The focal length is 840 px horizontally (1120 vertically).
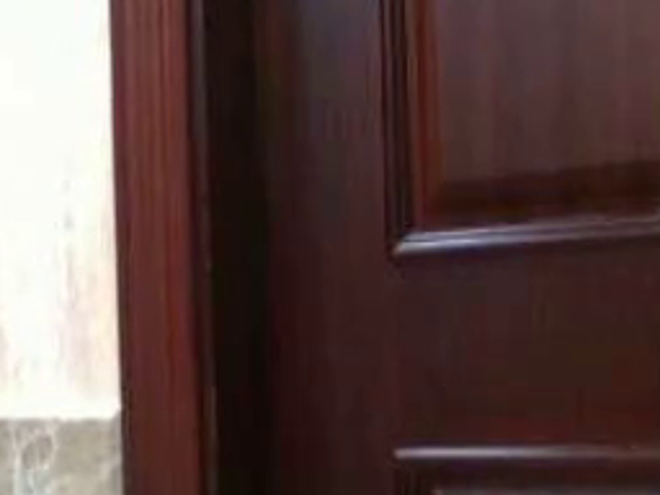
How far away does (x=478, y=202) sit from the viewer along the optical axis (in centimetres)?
72.6

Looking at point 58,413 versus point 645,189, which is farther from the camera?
point 58,413

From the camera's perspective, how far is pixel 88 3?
0.804m

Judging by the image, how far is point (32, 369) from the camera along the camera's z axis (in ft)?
2.685

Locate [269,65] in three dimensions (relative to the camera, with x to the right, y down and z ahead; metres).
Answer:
(-0.055, -0.128, 0.791)

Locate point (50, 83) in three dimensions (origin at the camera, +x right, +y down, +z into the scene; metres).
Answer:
(-0.265, -0.117, 0.819)

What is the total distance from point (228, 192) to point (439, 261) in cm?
19.0

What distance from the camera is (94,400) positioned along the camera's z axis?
79.0 cm

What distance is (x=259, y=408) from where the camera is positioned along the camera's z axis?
2.496 ft

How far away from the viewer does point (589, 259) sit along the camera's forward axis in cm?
69.1

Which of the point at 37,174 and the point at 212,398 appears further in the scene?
the point at 37,174

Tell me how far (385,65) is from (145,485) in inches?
13.67

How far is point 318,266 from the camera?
2.535ft

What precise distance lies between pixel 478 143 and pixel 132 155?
0.987 feet

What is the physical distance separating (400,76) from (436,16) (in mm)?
50

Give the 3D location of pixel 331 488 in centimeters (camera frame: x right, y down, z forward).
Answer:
(0.2, 16.4, 76.3)

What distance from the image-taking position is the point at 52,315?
2.664ft

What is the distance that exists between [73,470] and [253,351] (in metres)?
0.186

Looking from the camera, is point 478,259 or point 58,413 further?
point 58,413

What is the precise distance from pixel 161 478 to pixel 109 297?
14.0cm

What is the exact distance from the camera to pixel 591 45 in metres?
0.696
